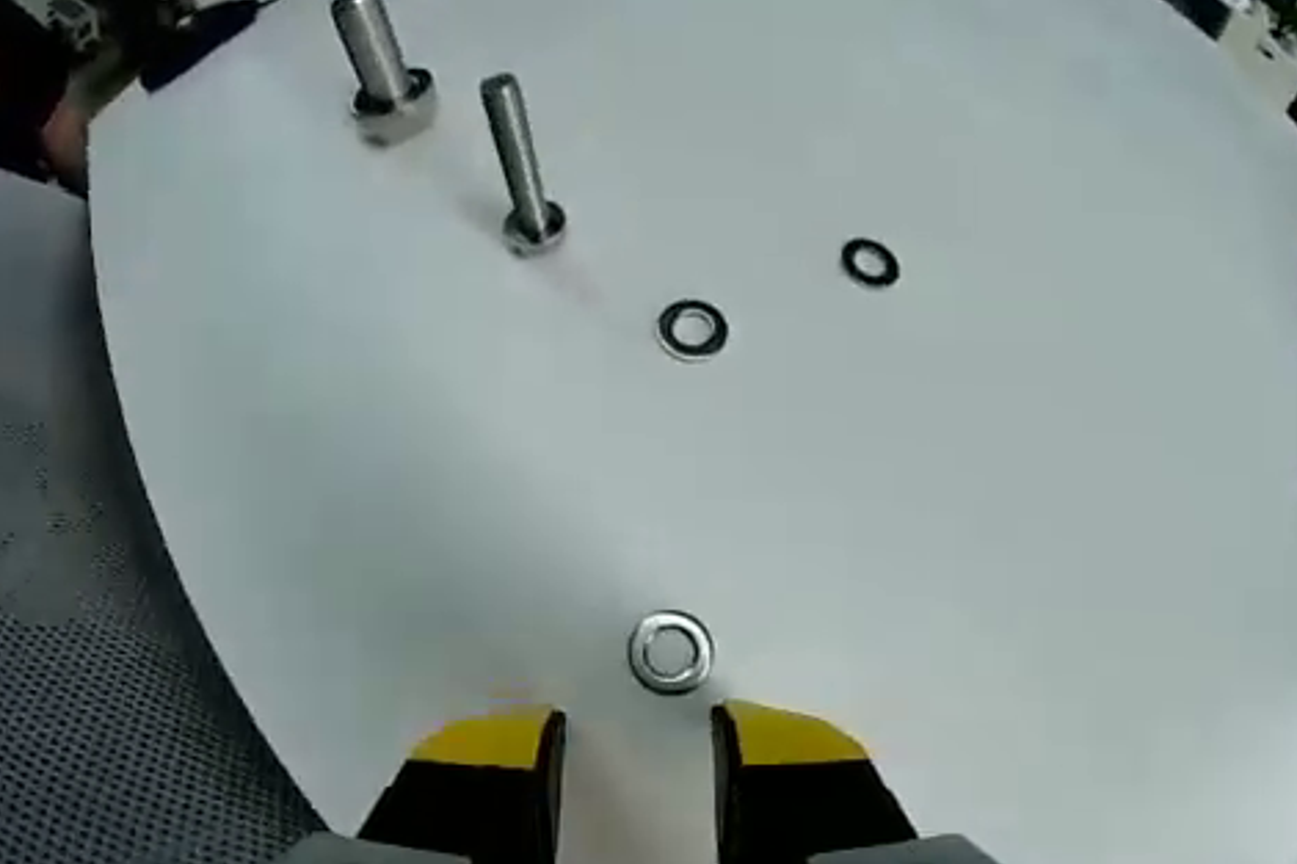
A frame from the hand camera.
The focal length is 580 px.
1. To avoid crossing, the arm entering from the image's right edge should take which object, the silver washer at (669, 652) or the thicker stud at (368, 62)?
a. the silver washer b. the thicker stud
a. the silver washer
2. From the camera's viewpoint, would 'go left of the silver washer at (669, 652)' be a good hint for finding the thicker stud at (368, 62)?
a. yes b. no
a. yes
